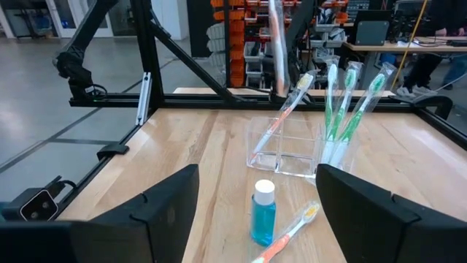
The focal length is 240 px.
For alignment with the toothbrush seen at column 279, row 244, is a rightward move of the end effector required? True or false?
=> True.
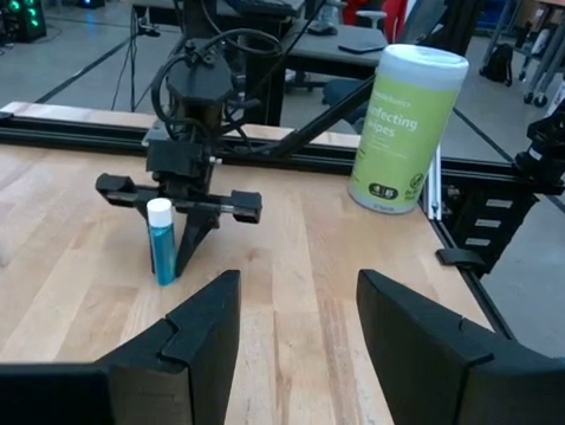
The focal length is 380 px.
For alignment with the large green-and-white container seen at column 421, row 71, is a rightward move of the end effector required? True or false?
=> True.
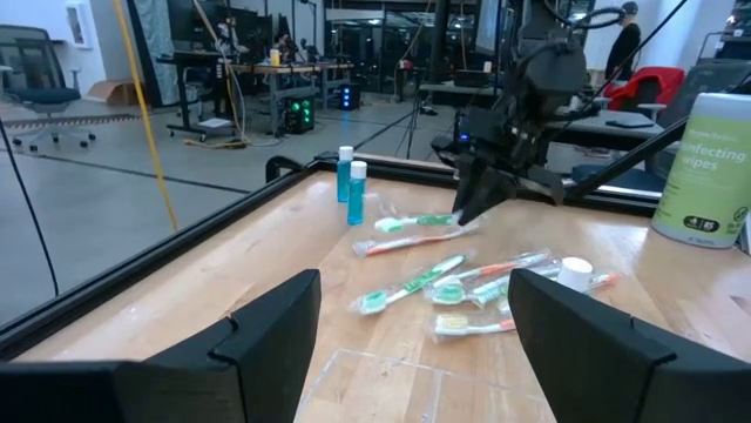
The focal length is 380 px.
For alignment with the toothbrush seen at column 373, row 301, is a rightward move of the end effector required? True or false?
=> False.
